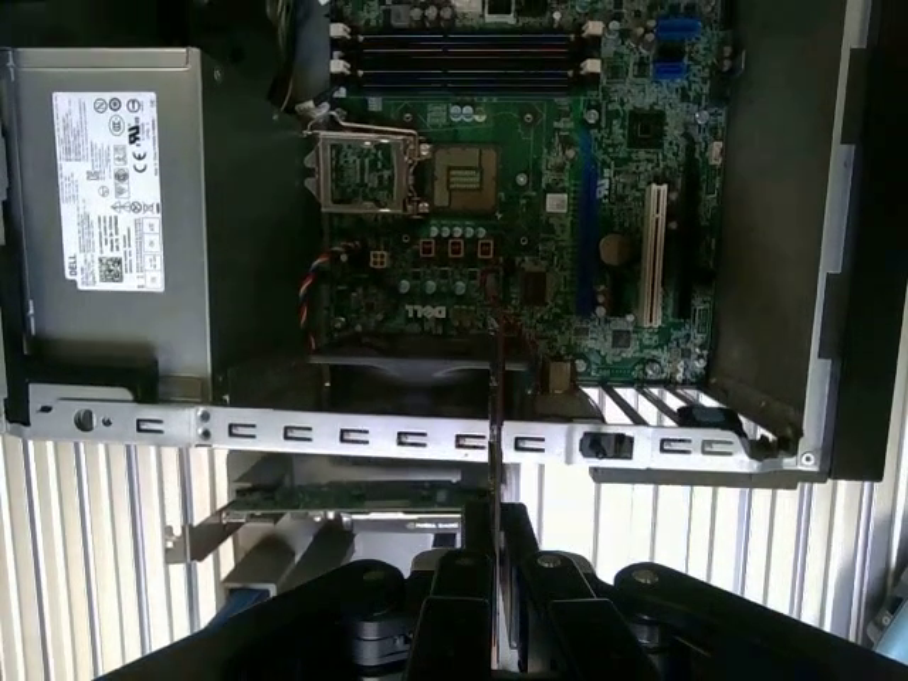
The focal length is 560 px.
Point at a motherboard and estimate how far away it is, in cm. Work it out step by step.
Pixel: (515, 159)
Edge pixels: (308, 159), (719, 199)
Apparent size = sqrt((719 - 308)^2 + (199 - 159)^2) = 413 px
Actual size ≈ 25.0 cm
Distance from the camera = focal length * actual size / apparent size = 560 * 25.0 / 413 = 33.9 cm
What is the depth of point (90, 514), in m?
0.407
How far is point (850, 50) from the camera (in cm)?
19.2
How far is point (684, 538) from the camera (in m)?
0.384
